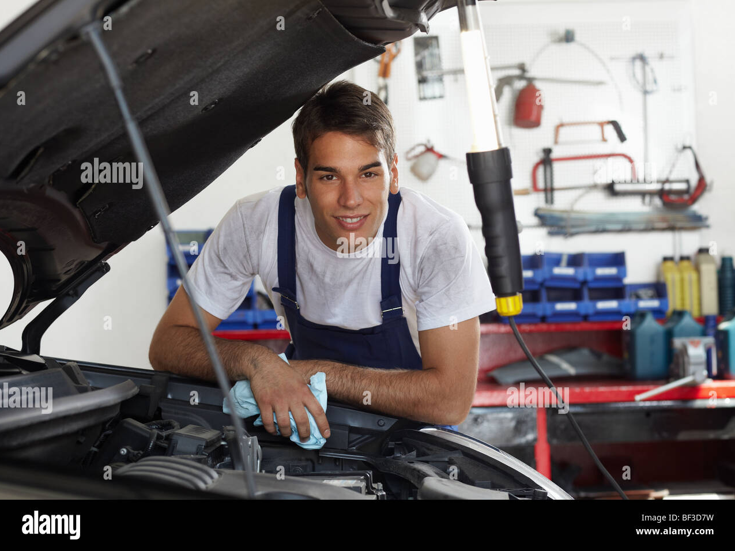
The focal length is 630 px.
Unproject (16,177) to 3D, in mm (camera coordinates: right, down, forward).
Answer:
(-455, -128, 811)

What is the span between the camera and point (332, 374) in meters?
1.23

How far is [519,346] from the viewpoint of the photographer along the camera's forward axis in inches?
124

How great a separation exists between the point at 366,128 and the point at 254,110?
30 cm

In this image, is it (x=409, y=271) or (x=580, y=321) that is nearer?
(x=409, y=271)

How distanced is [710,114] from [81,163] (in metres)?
3.27

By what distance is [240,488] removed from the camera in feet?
2.18

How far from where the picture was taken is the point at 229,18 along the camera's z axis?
0.77 m

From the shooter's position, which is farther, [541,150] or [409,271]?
[541,150]

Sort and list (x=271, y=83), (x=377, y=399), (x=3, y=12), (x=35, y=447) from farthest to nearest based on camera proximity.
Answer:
(x=3, y=12) > (x=377, y=399) > (x=271, y=83) > (x=35, y=447)

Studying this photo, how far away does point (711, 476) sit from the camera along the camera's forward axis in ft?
10.3

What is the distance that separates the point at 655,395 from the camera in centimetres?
256

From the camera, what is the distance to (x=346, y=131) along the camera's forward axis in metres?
1.29

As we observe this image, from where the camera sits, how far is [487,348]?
9.90 ft

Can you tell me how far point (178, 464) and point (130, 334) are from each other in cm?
241

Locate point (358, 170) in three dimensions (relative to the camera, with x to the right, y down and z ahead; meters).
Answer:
(-0.02, -0.22, 1.29)

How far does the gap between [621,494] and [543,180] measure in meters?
2.62

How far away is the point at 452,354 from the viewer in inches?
53.3

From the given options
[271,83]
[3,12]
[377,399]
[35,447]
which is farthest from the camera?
[3,12]

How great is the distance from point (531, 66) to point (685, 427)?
1.85 m

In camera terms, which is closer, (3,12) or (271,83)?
(271,83)

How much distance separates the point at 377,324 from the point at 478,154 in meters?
0.85
